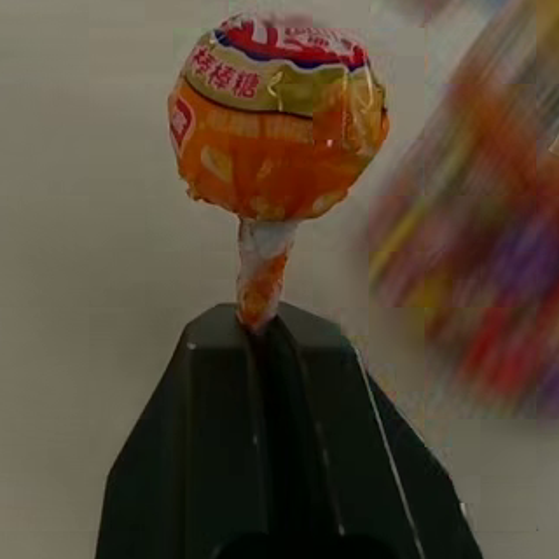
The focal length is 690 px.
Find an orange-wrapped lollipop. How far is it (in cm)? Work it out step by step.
Pixel: (275, 116)
Edge pixels: (170, 97), (335, 205)
Span in pixels = √((335 - 170)² + (205 - 97)²) = 197 px
Actual span ≈ 2.5 cm
Distance from the camera = focal length × actual span / span in pixels = 690 × 2.5 / 197 = 8.8 cm
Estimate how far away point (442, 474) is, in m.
0.07
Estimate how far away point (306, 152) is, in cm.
8.3
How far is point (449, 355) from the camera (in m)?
0.25
